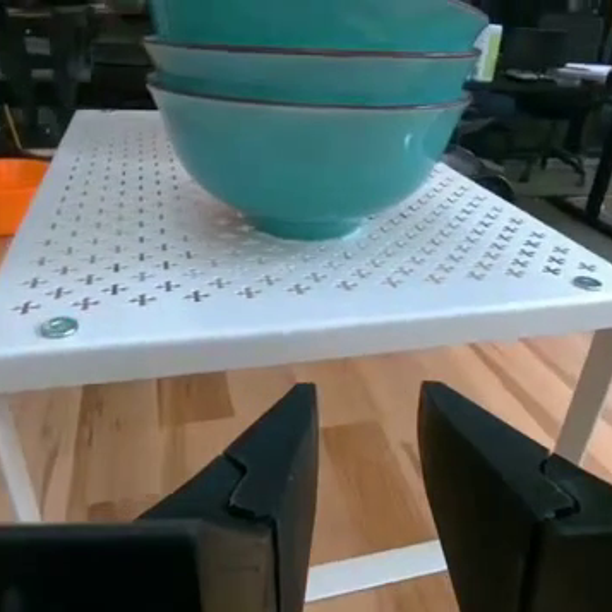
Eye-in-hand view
(1) How far is the top bowl at (338, 24) laterally from where the fingertips are?
Solution: Left 0.006 m
(2) Please tell me how far I should go up or down in the gripper's frame to center on the top bowl at (338, 24).
Solution: Up 0.076 m
(3) What's the distance to the top bowl at (338, 24) from the camera position?
Solution: About 0.152 m
